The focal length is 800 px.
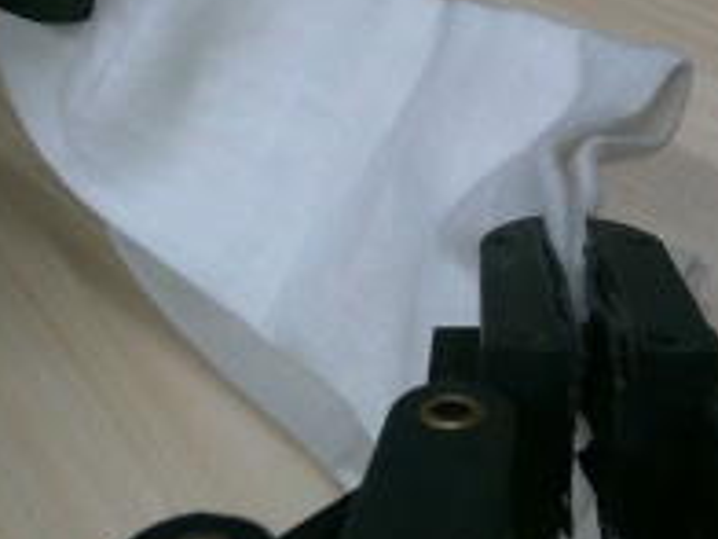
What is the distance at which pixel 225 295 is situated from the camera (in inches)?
6.79

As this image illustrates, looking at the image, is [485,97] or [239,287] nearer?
[485,97]

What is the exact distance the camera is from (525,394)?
0.251 ft

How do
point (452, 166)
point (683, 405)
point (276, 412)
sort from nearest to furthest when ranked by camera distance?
point (683, 405) → point (452, 166) → point (276, 412)

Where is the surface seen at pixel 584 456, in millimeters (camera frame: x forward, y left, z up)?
(90, -26, -22)

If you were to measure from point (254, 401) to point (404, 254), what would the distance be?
76mm

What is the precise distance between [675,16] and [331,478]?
0.148m

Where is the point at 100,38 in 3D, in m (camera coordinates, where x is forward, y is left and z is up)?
(0.186, 0.056, 0.051)

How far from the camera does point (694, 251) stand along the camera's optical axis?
6.80 inches

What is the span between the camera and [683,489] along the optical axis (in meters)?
0.073

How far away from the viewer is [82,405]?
0.716ft

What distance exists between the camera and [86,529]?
0.202 meters

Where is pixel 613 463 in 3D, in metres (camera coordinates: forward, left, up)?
(0.076, -0.025, -0.019)

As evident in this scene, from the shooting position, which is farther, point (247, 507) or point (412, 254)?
point (247, 507)

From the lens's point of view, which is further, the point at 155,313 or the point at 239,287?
the point at 155,313

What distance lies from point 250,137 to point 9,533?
11.3 cm

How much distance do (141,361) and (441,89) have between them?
0.374ft

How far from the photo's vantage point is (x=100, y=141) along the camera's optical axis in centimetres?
18.3

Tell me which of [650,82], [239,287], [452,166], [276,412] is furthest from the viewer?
[276,412]

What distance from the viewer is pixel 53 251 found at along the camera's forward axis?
0.247 metres

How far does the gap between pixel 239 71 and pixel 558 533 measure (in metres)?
0.129

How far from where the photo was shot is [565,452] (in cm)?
7.8

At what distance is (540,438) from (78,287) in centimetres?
18.5
